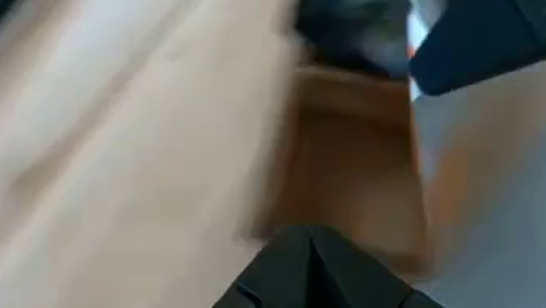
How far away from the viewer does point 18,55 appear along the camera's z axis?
1.041 ft

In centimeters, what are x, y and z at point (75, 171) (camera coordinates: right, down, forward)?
(-11.3, 1.0, 29.3)

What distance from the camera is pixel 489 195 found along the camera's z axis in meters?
0.266

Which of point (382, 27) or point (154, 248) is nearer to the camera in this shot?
point (382, 27)

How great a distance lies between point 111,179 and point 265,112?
9.5 cm

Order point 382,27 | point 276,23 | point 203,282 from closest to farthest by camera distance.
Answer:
1. point 382,27
2. point 203,282
3. point 276,23

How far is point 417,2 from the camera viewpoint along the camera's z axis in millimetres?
243

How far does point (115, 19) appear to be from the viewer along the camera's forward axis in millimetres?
318

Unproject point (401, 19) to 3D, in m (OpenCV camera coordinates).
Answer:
(0.059, -0.061, 0.238)

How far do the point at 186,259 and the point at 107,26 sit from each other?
15.2 centimetres

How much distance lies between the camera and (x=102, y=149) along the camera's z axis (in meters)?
0.295

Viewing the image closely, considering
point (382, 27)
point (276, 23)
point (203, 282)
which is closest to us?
point (382, 27)

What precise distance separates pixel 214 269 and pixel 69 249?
8.2cm

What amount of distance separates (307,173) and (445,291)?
0.298 ft

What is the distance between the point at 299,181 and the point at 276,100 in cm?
5.0

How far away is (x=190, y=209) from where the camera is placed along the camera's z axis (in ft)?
0.919

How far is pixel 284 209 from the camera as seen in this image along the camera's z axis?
0.270m

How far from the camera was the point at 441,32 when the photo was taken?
14.9 cm

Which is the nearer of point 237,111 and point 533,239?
point 533,239

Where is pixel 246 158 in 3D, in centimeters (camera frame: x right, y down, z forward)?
(-1.5, 0.3, 28.5)

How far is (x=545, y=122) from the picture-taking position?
0.896 ft

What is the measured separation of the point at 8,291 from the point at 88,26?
0.531 feet

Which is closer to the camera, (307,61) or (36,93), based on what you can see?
(307,61)
